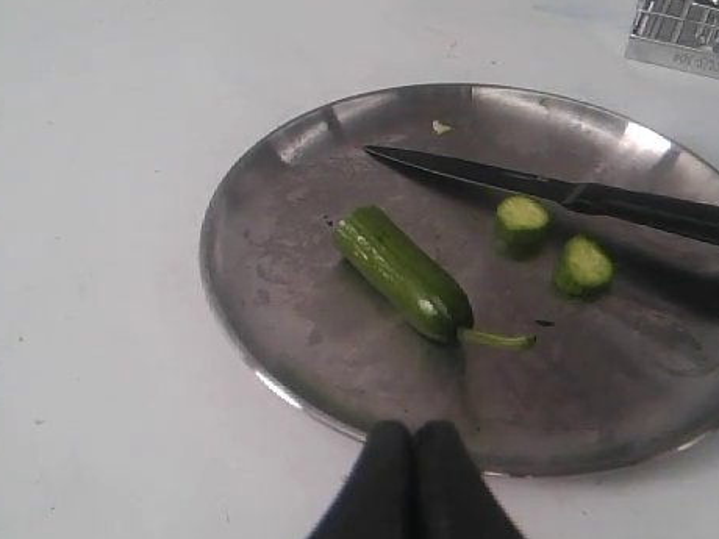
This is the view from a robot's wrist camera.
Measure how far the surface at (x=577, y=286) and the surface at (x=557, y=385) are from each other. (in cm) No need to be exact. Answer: 5 cm
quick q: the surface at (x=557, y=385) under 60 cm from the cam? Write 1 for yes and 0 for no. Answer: 1
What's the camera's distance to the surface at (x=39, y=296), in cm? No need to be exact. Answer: 33 cm
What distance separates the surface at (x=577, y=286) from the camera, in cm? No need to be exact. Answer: 33 cm
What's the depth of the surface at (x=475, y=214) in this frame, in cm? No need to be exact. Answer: 37 cm
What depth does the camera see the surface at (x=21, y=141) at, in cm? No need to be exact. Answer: 42 cm
